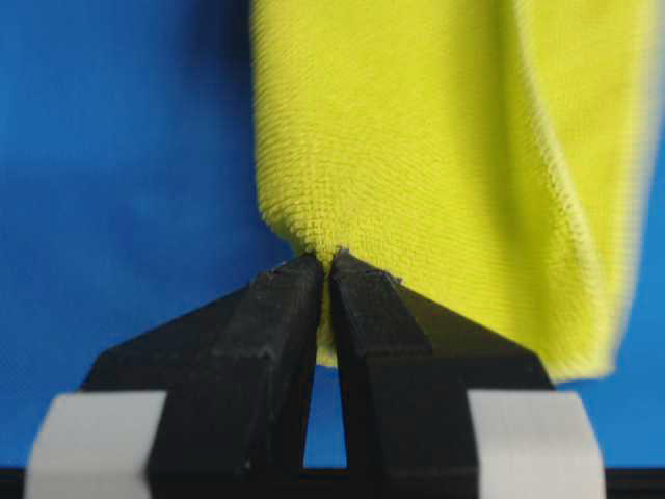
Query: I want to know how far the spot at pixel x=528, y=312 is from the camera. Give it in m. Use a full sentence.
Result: The estimated depth of the spot at pixel x=528, y=312 from the camera is 0.21 meters.
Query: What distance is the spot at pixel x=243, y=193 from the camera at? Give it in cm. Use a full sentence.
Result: The camera is separated from the spot at pixel x=243, y=193 by 22 centimeters.
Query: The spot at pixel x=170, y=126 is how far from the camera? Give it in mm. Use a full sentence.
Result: The camera is separated from the spot at pixel x=170, y=126 by 220 millimeters.
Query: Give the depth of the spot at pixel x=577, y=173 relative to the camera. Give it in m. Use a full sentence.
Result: The spot at pixel x=577, y=173 sits 0.22 meters from the camera.
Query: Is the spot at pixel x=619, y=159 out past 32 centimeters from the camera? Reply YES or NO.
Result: NO
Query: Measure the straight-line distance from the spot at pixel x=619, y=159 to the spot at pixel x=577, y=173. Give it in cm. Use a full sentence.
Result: A straight line from the spot at pixel x=619, y=159 to the spot at pixel x=577, y=173 would be 2 centimeters long.
